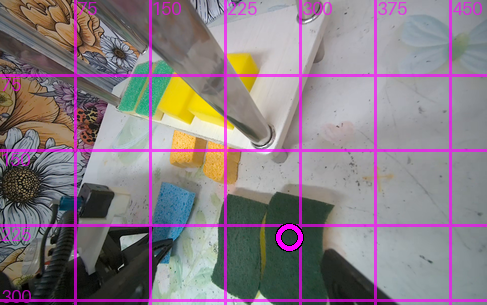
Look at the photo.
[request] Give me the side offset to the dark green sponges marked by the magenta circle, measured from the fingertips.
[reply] 59 mm right
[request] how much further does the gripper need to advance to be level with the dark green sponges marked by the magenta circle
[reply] roughly 73 mm
